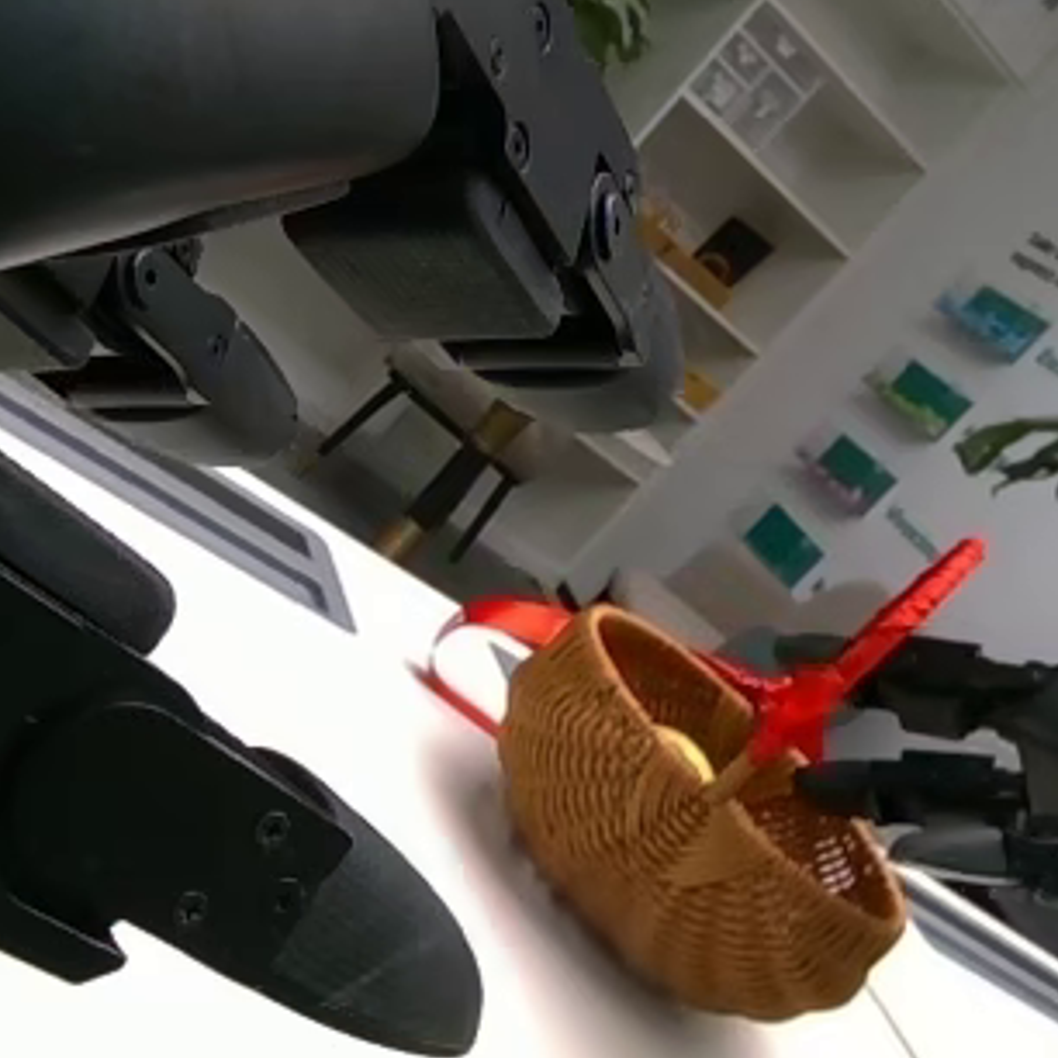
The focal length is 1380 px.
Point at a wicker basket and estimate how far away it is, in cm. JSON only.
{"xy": [748, 900], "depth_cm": 48.7}
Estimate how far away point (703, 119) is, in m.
3.832
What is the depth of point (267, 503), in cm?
67.9
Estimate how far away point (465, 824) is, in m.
0.547
